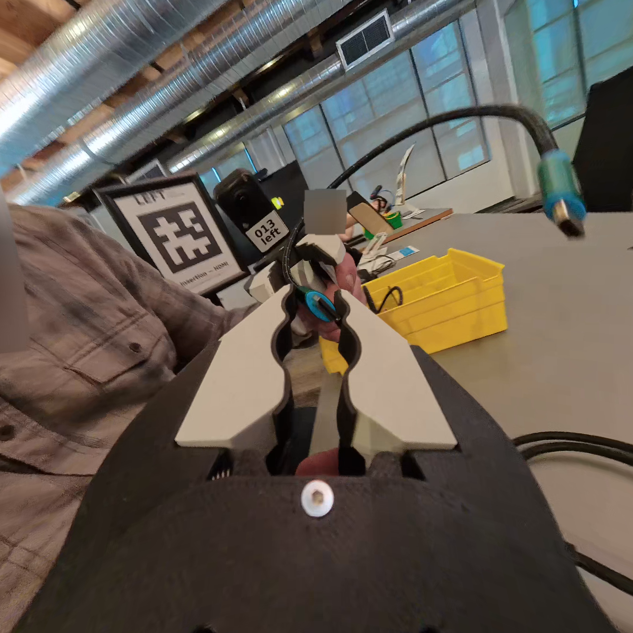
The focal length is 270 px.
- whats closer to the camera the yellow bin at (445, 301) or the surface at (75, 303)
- The surface at (75, 303).
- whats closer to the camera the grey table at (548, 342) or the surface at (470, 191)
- The grey table at (548, 342).
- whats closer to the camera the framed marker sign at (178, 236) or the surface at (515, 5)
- The framed marker sign at (178, 236).
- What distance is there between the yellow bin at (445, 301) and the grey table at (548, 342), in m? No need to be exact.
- Approx. 0.13 m.
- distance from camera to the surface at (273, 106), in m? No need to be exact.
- Approx. 3.88 m.
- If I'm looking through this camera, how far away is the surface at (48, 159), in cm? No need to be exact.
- Approx. 338 cm.
